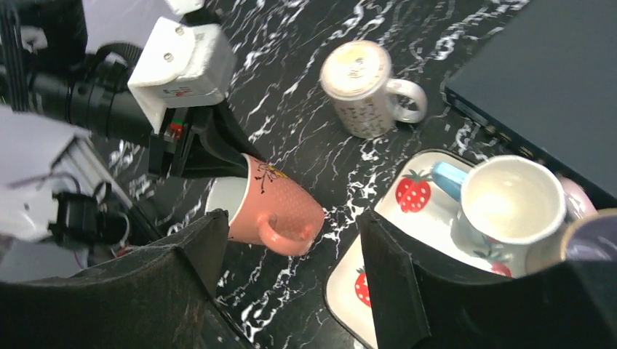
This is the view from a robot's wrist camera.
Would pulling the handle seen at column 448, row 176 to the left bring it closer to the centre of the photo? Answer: yes
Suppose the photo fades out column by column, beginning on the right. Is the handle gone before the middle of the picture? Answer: yes
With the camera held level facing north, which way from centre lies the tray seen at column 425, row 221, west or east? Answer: east
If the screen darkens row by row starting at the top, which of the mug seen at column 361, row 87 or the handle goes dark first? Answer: the mug
